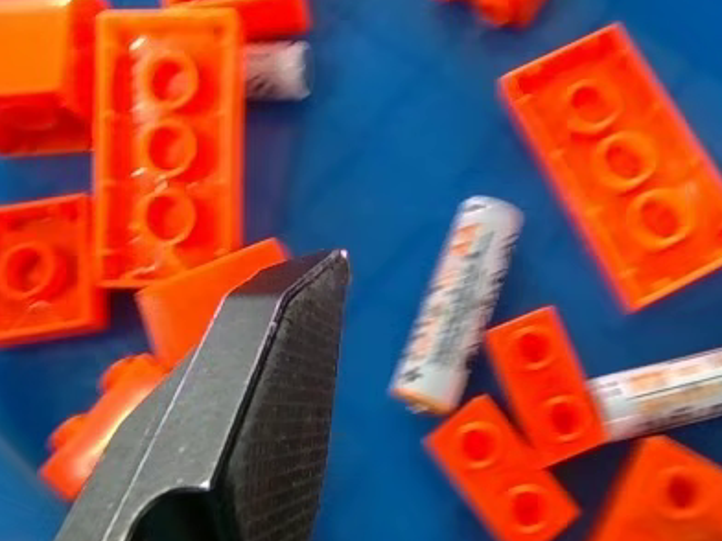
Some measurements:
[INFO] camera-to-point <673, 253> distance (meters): 0.142
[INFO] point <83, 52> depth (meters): 0.157
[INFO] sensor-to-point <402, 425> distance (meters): 0.148
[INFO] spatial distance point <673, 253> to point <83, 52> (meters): 0.130
